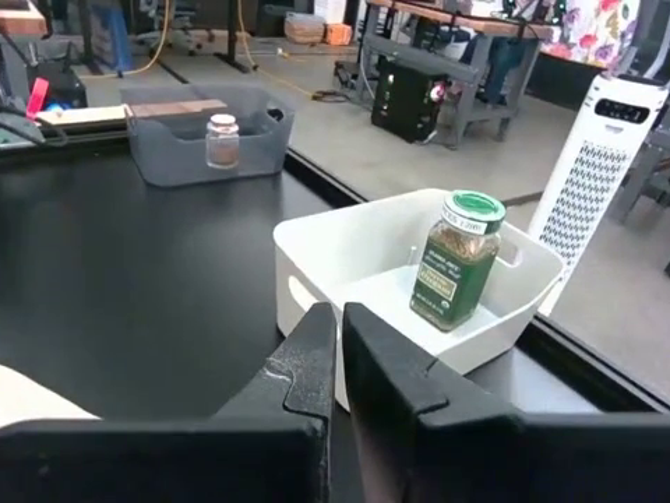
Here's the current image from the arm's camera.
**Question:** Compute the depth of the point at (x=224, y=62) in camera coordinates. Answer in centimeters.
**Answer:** About 440.7 cm.

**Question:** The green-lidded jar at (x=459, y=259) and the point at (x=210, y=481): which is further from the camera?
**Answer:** The green-lidded jar at (x=459, y=259).

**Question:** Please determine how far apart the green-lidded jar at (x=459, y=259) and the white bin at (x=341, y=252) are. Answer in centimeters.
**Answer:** About 9.8 cm.

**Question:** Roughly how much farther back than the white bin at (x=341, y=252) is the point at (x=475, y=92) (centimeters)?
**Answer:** About 278.4 cm.

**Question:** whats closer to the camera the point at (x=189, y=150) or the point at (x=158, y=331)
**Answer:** The point at (x=158, y=331).

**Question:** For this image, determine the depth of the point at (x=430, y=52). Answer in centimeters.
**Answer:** About 327.1 cm.

